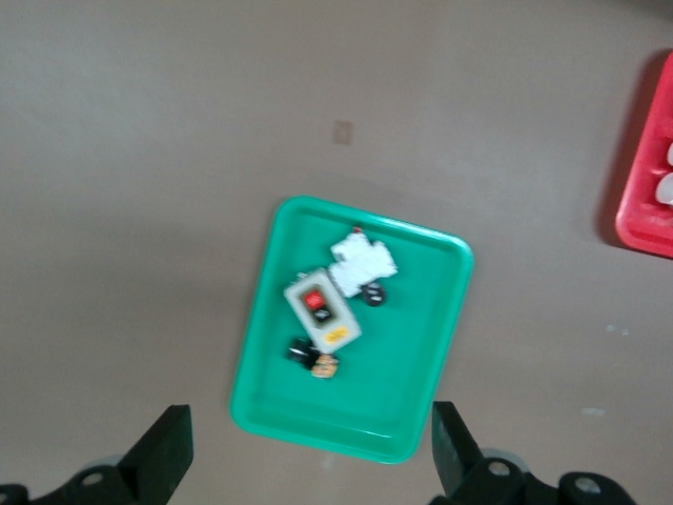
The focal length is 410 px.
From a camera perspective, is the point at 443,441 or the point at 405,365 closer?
the point at 443,441

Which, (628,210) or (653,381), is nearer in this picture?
(628,210)

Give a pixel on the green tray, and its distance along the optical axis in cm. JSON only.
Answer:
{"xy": [421, 358], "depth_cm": 56.9}

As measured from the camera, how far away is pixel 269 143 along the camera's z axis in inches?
20.79

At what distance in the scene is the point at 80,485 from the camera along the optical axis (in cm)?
10.1

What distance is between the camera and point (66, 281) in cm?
55.0

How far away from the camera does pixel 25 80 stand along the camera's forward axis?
0.51 meters

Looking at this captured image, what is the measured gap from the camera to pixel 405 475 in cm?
60.3

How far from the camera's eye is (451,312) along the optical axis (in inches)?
21.38

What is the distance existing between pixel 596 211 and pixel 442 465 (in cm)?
53.8

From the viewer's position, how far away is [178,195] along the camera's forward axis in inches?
21.08

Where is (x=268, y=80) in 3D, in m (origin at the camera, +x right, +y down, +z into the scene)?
(-0.090, -0.224, 0.516)

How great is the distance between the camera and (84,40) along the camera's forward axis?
505mm

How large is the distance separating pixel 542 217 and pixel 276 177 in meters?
0.36

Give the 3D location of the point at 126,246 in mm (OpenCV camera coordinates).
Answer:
(-286, -14, 544)

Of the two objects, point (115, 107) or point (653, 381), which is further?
point (653, 381)

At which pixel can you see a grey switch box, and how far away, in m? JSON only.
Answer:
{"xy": [322, 309], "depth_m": 0.509}

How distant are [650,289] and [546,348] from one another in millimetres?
166

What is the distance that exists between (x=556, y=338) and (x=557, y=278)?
87 mm
